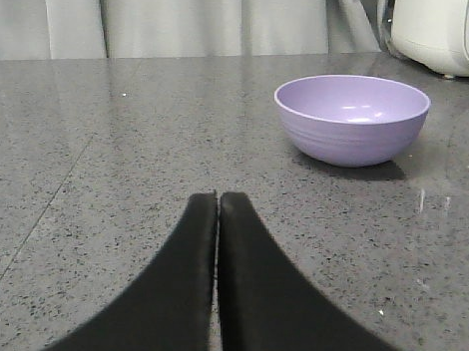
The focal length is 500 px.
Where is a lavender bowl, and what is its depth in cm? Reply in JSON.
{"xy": [338, 137], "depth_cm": 39.9}
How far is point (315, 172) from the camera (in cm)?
44.0
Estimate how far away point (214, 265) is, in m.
0.09
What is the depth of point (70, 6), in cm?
82.8
